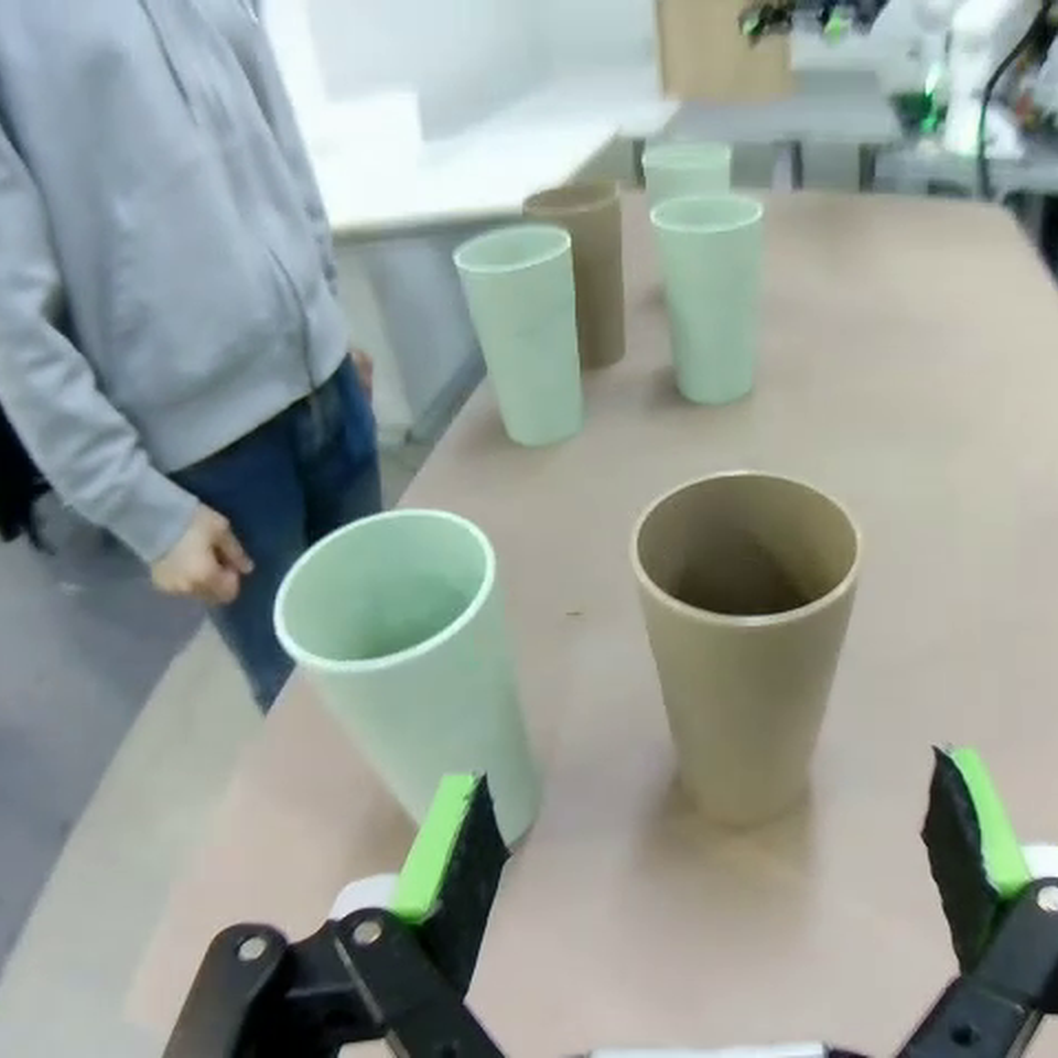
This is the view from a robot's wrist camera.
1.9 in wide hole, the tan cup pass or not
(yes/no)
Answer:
no
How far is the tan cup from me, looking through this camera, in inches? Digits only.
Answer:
10.5
